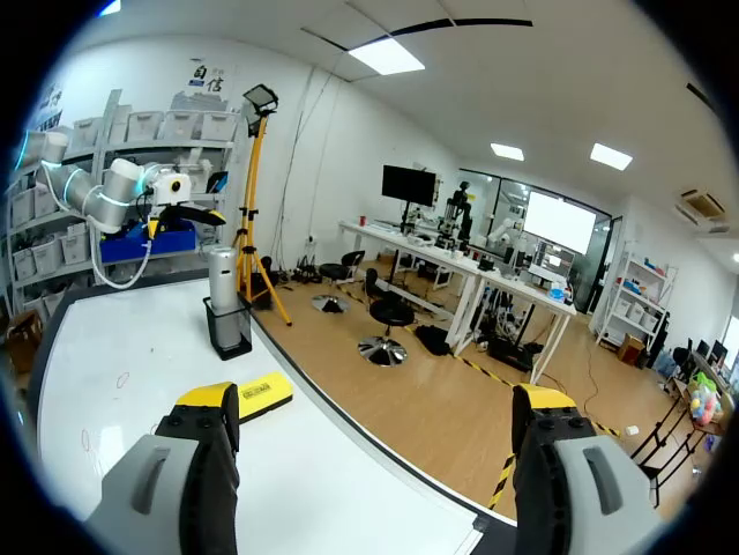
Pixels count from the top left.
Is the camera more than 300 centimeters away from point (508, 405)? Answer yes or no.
No
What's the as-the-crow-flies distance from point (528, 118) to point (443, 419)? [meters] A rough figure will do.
3.48 meters
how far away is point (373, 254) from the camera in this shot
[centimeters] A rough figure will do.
410 centimeters
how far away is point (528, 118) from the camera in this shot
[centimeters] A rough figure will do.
217 centimeters
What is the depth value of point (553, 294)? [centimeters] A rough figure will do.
138 centimeters
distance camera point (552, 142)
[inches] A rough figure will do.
97 inches
